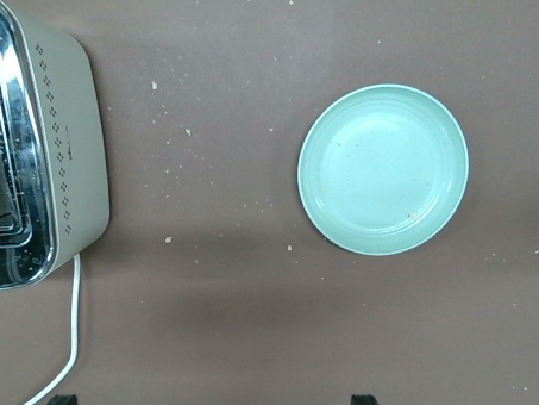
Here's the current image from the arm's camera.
Q1. Is the pale green plate's width under 20 inches? (yes/no)
A1. Yes.

Q2. The toaster at pixel column 5, row 81 from the pale green plate at pixel column 382, row 170, distance?
A2. ~15.9 inches.

Q3. The pale green plate is how far from the camera?
A3. ~21.7 inches.

Q4. depth from camera for the toaster
A4. ~14.3 inches.

